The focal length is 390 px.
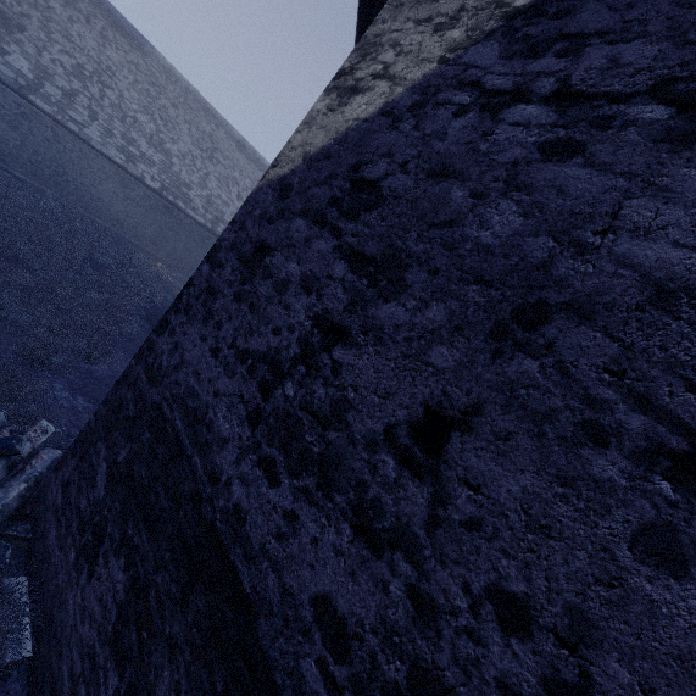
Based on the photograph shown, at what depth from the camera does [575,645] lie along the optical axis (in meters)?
1.35

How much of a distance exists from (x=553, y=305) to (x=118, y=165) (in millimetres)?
22298

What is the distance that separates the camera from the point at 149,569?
270 centimetres

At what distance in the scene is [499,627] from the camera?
1.48 m

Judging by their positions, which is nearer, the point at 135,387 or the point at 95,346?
the point at 135,387

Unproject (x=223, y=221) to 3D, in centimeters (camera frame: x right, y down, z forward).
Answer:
(-759, -771, 2347)

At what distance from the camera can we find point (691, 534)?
129 centimetres

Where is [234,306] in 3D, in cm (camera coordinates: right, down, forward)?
(-98, -36, 331)

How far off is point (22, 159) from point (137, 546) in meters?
21.0

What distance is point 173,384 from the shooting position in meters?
3.41

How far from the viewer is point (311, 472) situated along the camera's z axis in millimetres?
2198

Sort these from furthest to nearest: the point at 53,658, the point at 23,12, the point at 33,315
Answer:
the point at 23,12
the point at 33,315
the point at 53,658

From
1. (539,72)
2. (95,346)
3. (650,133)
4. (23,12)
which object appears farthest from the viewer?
(23,12)

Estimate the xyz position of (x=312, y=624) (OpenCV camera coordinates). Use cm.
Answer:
(-18, 135, 189)

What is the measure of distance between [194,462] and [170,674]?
1.24 m

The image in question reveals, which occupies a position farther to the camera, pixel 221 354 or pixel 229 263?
pixel 229 263

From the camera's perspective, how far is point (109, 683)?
100 inches

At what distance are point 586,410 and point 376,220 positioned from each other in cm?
175

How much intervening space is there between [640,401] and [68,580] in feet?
14.1

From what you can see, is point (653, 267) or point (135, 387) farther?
point (135, 387)

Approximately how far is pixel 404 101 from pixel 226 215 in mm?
23106

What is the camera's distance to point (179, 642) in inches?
91.3

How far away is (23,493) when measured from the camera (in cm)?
400
